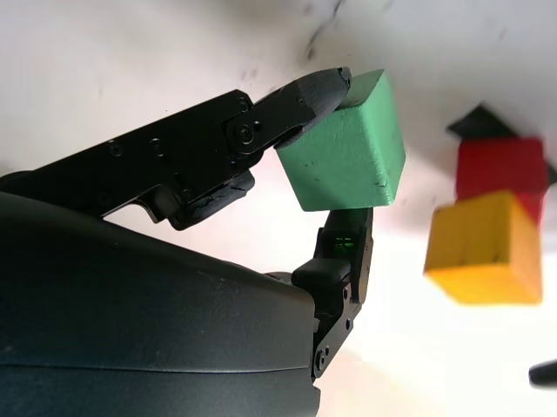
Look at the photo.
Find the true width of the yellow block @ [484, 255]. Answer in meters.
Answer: 0.062
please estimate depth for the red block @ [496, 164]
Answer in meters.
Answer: 0.212
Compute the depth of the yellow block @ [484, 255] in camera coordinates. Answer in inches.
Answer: 7.0
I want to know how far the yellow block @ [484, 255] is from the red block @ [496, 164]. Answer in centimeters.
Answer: 6.9
